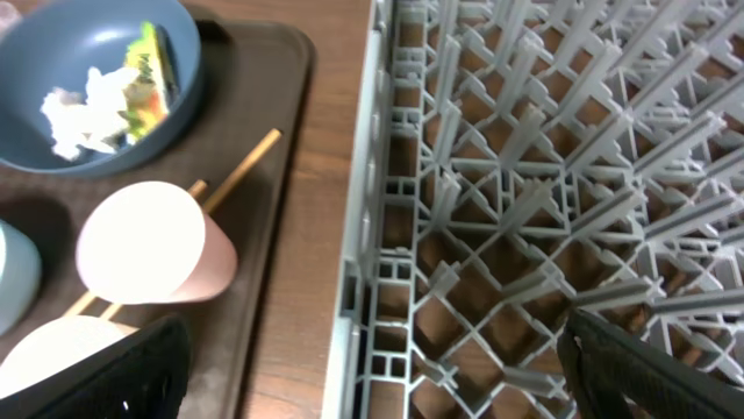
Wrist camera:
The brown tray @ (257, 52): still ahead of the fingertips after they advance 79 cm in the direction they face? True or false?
False.
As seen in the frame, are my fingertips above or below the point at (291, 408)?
Above.
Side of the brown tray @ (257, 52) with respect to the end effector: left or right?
left
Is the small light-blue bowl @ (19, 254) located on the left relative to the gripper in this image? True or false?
True.
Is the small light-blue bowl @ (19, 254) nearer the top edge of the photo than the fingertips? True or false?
True.
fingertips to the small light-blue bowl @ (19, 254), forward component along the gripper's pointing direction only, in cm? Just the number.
17.7
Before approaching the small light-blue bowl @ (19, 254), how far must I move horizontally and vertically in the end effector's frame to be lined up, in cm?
27.4 to the left, then 8.3 down
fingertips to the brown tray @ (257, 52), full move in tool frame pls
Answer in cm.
11.5 to the left, then 5.6 up, then 34.0 forward
